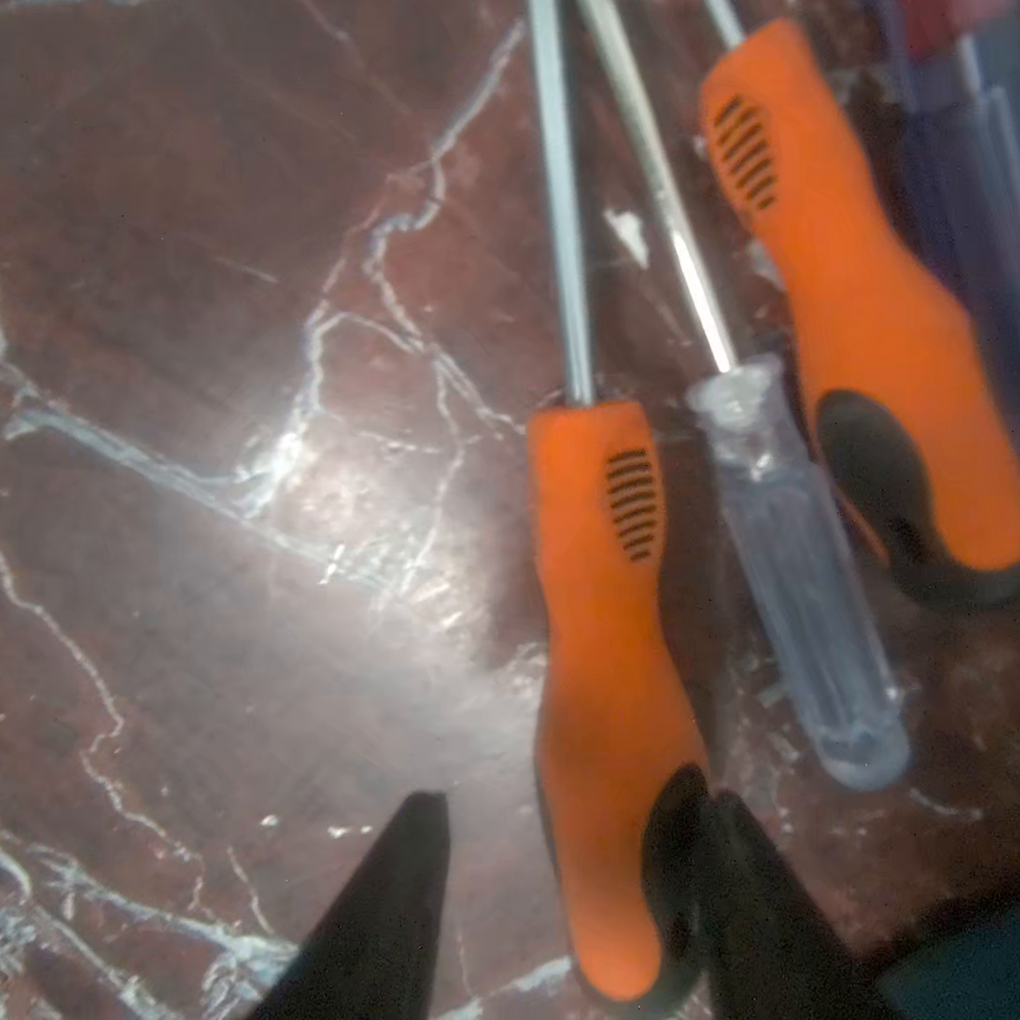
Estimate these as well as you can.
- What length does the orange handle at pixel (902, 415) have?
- 80 millimetres
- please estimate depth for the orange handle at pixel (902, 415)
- 81 millimetres
